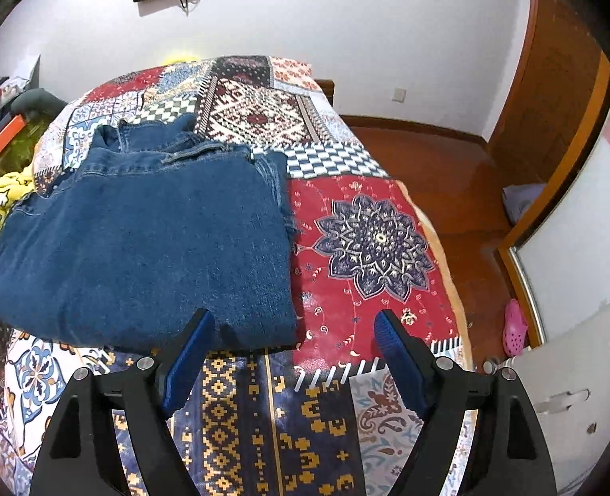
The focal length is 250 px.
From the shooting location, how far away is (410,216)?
0.25m

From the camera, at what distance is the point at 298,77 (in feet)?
1.72

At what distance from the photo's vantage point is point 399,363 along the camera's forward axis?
0.08 m

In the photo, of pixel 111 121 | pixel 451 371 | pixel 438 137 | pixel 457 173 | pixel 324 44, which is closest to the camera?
pixel 451 371

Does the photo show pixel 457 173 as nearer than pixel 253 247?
No

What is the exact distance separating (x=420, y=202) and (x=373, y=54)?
0.89m

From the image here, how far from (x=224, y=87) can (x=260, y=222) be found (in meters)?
0.39

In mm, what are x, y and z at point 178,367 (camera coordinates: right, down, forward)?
(-42, 40, 68)

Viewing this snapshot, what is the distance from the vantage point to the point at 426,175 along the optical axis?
3.874ft

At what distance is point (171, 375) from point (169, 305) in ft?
0.30

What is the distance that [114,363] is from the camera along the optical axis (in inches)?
5.19

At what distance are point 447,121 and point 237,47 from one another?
146.8 cm

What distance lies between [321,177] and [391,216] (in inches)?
3.70

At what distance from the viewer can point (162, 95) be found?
1.200 feet

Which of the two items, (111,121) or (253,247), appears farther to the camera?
(111,121)

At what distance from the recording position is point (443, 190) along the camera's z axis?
1118 mm

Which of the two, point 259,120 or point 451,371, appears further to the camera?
point 259,120

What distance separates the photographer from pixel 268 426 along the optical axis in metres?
0.13

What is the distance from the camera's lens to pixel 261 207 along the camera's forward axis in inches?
7.32

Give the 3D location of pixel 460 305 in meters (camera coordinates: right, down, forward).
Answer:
(0.177, 0.064, 0.232)

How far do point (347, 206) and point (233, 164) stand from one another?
0.393ft

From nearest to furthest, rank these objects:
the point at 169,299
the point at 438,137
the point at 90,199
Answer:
the point at 169,299
the point at 90,199
the point at 438,137

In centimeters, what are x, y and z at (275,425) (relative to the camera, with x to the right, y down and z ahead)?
(-1.7, 11.4, 12.7)
